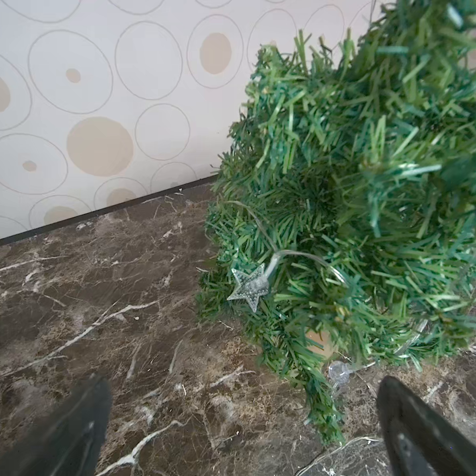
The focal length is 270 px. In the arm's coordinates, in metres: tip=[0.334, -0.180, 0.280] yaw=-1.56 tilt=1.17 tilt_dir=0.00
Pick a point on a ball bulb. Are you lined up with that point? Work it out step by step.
Ball bulb: at (338, 370)
Going straight down, the gripper lands at: (235, 452)
Gap right in the image ≈ 0.137 m
Gap up in the image ≈ 0.083 m
Image right, in the arm's axes = (cos(yaw), sin(yaw)) = (cos(-1.56), sin(-1.56)) = (0.011, -1.000)
Image up, in the arm's axes = (-sin(yaw), cos(yaw)) = (1.000, 0.011)
Move = gap right · image right + gap up · image up = 0.137 · (0.011, -1.000) + 0.083 · (1.000, 0.011) = (0.085, -0.136) m
Goal = tip + move = (0.334, -0.180) + (0.085, -0.136) = (0.419, -0.316) m
Length of the move = √(0.085² + (-0.136)²) = 0.160 m
Lined up (within 0.02 m)? 0.160 ≥ 0.02, so no
